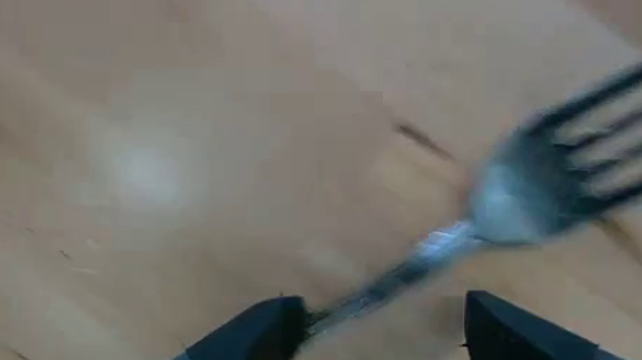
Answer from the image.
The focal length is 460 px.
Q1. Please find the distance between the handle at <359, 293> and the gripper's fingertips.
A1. 0.7 centimeters

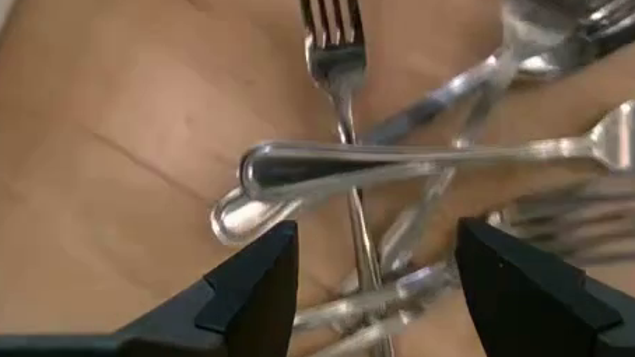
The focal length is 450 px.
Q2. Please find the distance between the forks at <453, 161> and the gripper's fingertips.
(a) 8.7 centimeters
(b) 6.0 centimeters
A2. (b) 6.0 centimeters

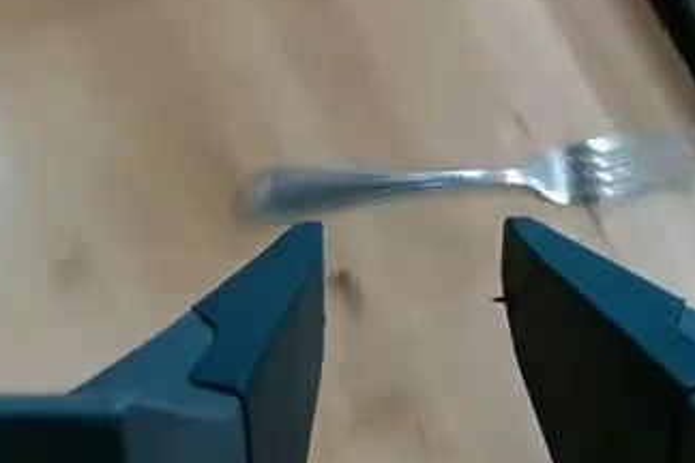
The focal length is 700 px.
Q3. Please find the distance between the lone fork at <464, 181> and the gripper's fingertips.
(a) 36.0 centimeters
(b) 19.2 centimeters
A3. (b) 19.2 centimeters

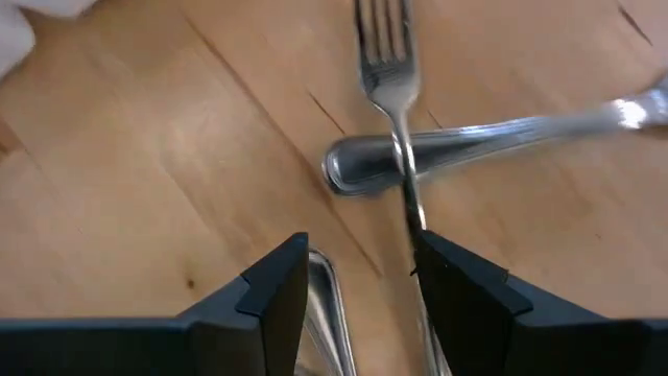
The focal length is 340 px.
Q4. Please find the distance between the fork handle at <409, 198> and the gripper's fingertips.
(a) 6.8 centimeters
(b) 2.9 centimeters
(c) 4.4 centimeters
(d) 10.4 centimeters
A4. (b) 2.9 centimeters

